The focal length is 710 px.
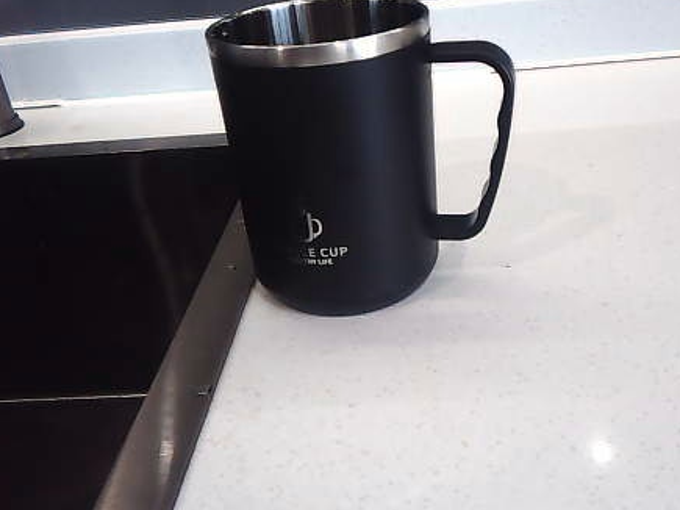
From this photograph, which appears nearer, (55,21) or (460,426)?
(460,426)

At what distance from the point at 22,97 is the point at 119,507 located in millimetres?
490

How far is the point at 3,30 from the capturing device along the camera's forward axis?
602 mm

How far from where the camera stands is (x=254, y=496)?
216mm

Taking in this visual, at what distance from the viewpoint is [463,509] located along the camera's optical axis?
8.02 inches

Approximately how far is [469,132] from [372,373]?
9.73 inches

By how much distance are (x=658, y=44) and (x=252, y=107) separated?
424 millimetres

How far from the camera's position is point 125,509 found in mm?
214

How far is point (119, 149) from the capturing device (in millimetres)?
485

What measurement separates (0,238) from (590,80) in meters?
0.43

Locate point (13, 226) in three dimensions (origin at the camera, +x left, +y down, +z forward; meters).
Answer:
(0.210, -0.018, 0.472)

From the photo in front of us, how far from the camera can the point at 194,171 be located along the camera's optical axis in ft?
1.56

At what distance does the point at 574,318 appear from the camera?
0.911 feet

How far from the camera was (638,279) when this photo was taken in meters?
0.30

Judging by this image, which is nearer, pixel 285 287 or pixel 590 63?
pixel 285 287

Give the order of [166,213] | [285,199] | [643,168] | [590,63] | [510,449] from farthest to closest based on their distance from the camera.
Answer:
[590,63], [166,213], [643,168], [285,199], [510,449]

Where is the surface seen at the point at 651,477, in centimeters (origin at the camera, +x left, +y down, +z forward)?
(-9.2, 6.6, 20.6)

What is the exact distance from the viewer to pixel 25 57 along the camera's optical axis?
0.60m

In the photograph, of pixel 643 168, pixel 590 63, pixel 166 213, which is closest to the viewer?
pixel 643 168

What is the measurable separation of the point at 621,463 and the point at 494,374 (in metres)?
0.06

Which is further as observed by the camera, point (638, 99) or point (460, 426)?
point (638, 99)

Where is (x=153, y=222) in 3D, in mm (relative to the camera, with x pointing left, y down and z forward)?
(114, -20, 444)

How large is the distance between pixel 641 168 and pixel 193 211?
0.27 meters
